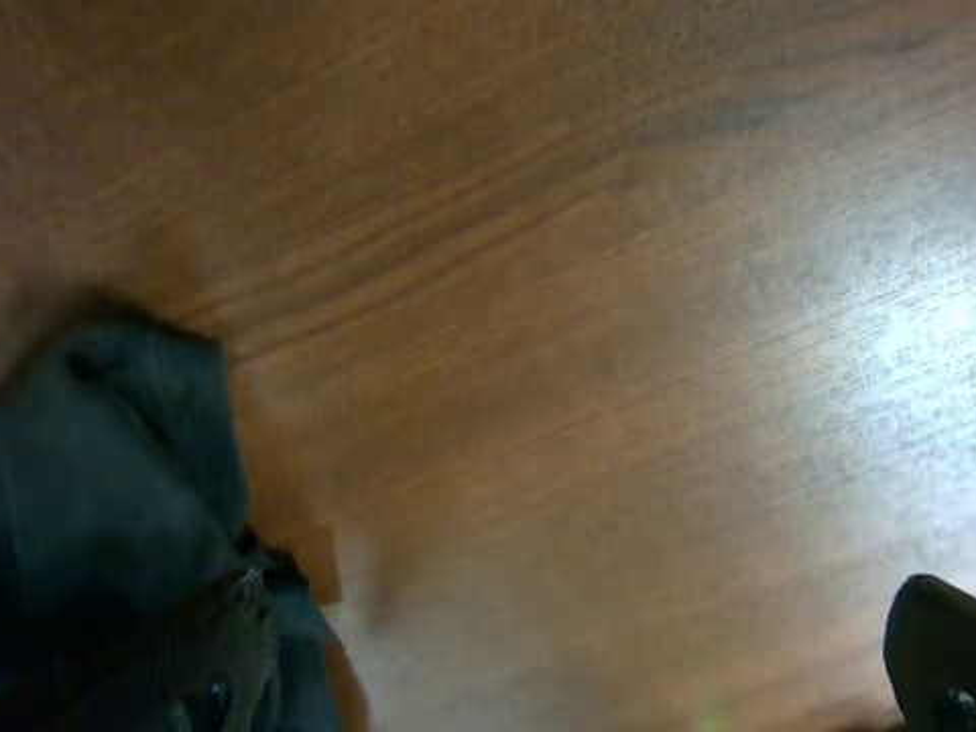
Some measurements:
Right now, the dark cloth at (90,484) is two hundred twenty-six millimetres from the gripper tips.
